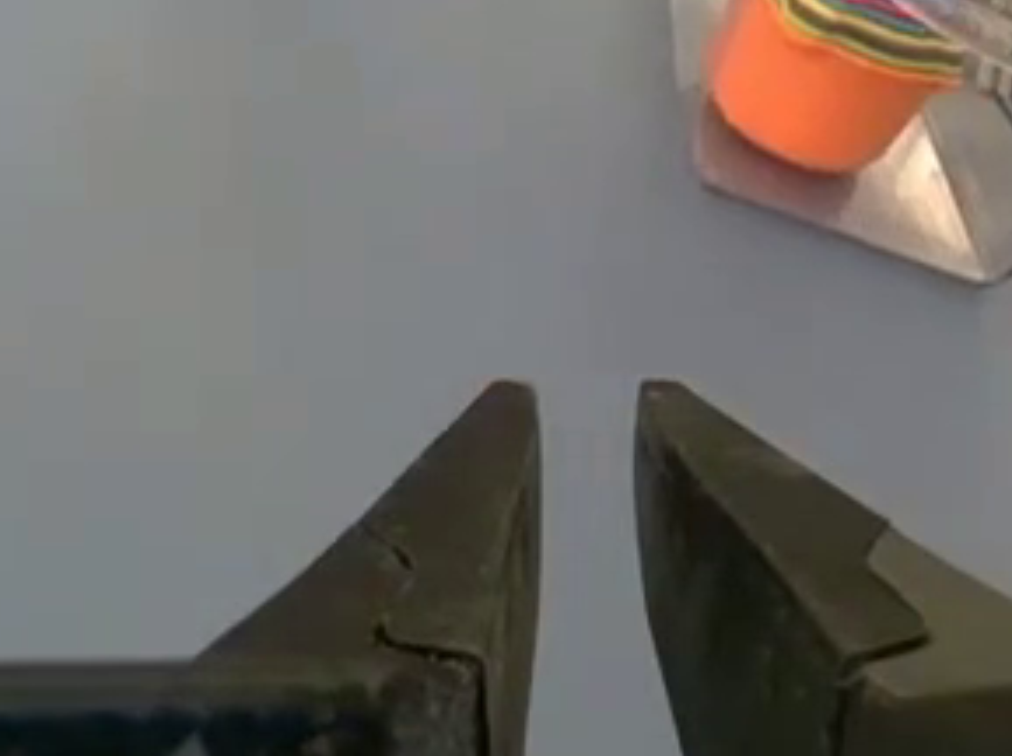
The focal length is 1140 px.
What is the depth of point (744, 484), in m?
0.082
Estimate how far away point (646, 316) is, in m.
0.334
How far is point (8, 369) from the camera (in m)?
0.243
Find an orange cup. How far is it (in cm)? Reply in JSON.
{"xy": [814, 103], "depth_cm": 38.6}
